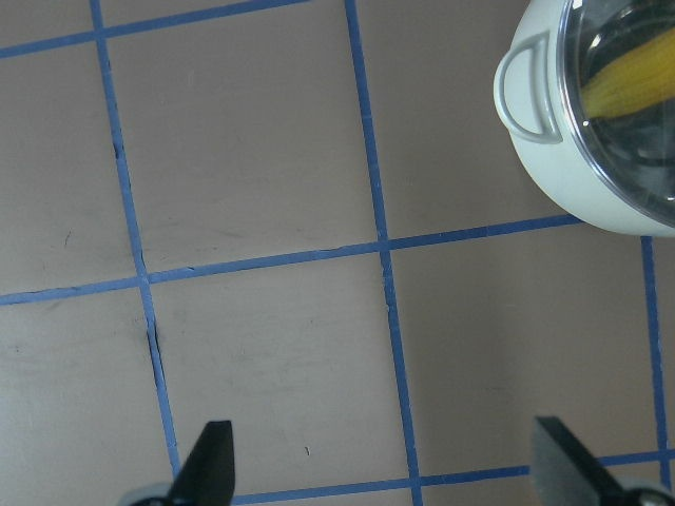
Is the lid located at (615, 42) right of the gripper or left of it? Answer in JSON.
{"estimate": "right"}

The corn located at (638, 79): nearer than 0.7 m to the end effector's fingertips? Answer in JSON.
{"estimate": true}

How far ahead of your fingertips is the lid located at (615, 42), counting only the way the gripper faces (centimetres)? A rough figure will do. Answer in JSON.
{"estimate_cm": 24}

